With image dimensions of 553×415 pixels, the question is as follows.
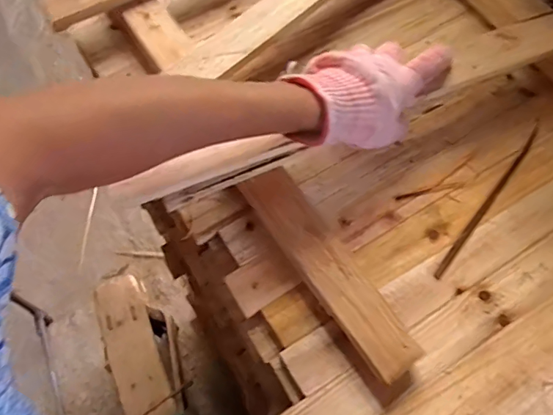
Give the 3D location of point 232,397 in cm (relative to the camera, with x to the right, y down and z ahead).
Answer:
(-16.1, 68.7, 168.6)

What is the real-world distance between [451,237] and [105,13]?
1.414 ft

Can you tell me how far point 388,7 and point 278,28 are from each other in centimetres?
15.8

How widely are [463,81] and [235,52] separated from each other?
223 mm

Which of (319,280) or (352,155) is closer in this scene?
(319,280)

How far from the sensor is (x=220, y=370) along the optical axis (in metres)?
1.74

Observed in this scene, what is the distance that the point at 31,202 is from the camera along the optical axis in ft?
0.98

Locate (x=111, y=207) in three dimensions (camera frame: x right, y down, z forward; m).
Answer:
(-0.727, -0.002, 2.037)

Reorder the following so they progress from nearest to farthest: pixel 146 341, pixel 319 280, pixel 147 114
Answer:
pixel 147 114
pixel 319 280
pixel 146 341

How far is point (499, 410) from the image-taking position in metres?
0.38

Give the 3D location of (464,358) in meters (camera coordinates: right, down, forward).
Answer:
(0.160, 0.129, 0.397)

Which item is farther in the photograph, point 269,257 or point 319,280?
point 269,257

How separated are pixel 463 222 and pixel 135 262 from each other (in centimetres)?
170.0

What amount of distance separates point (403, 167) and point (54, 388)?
1.66 m

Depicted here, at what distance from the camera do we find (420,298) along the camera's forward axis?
0.42 m

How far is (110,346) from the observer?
1.38 meters

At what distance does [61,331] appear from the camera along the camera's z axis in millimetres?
1809

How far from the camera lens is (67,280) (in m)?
1.85

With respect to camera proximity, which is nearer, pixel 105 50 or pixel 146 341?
pixel 105 50

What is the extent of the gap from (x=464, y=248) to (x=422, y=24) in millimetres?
271

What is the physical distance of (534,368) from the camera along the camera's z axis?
395 mm

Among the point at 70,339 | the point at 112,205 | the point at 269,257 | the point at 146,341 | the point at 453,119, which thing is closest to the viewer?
the point at 269,257

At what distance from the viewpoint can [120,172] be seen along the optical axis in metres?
0.32
